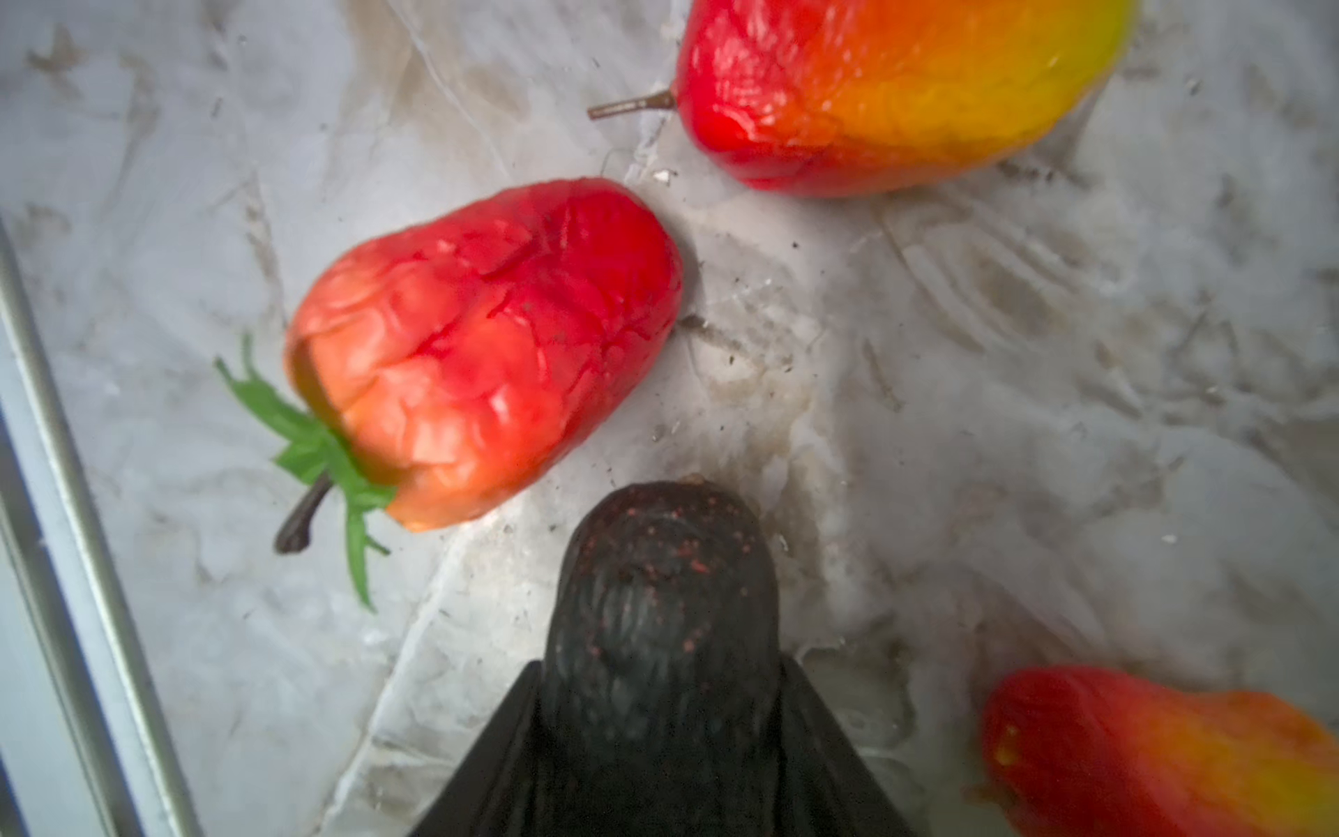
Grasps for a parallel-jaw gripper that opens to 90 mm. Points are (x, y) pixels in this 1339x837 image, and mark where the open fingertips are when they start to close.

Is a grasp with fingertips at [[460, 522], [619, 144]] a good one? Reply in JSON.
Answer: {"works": false, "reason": "slips"}

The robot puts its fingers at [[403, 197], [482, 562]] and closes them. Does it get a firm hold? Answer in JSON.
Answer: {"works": true}

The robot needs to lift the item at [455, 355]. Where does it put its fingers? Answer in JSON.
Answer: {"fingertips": [[395, 209], [592, 506]]}

